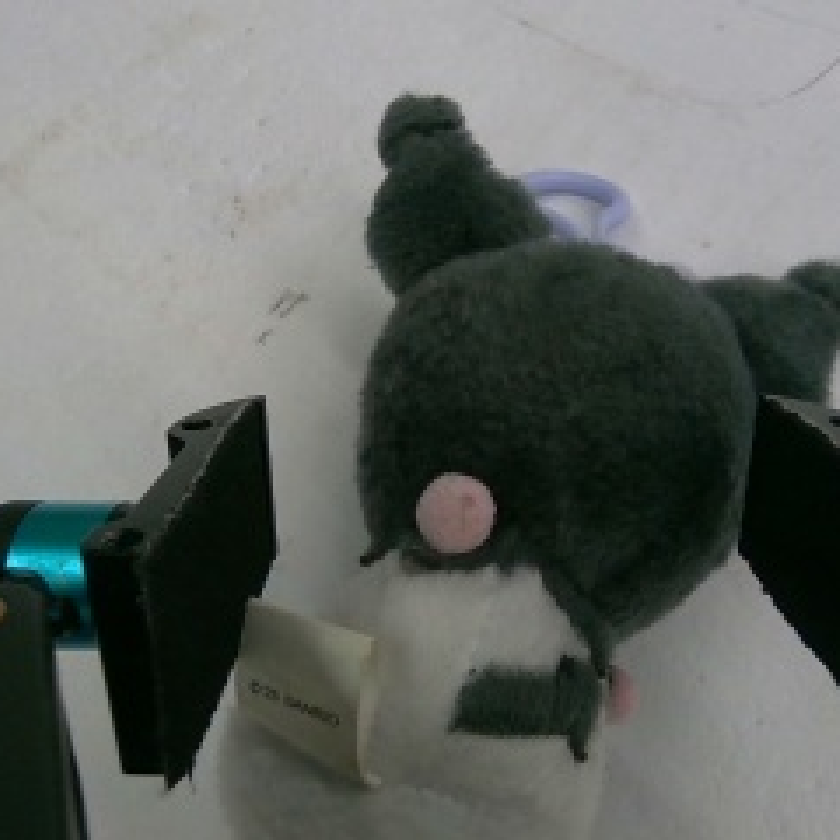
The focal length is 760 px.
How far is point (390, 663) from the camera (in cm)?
7.1
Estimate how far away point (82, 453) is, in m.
0.16
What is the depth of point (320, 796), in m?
0.07
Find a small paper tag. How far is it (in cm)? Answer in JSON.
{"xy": [302, 666], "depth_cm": 7.1}
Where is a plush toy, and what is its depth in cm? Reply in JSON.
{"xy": [572, 369], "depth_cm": 8.0}
